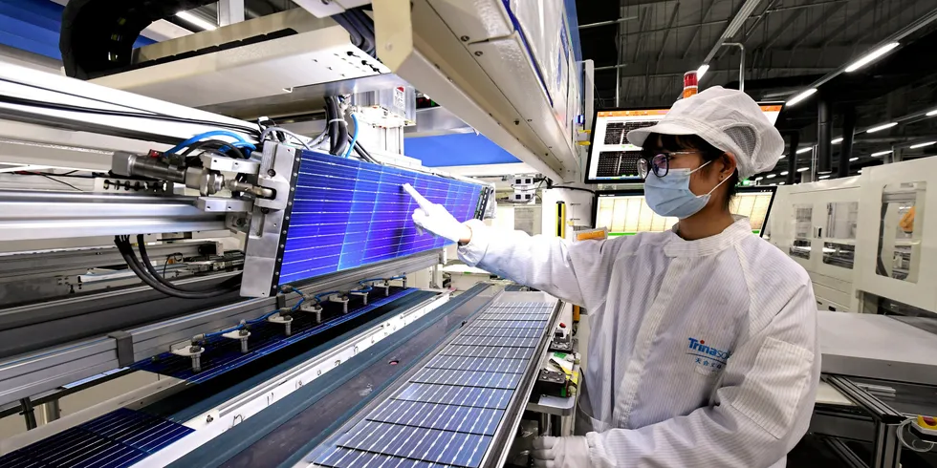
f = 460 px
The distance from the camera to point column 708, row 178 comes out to 86.6 centimeters.
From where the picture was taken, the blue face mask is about 87.2 centimeters away.
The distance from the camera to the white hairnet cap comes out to 81.9 centimeters.
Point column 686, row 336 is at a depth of 86.6 centimeters.
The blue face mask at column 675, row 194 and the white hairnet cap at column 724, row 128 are 14.0 centimeters apart.
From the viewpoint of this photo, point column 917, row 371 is 124.8 centimeters away.
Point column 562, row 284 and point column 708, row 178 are 39.7 centimeters apart.
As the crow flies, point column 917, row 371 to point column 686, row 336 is 91.3 centimeters.
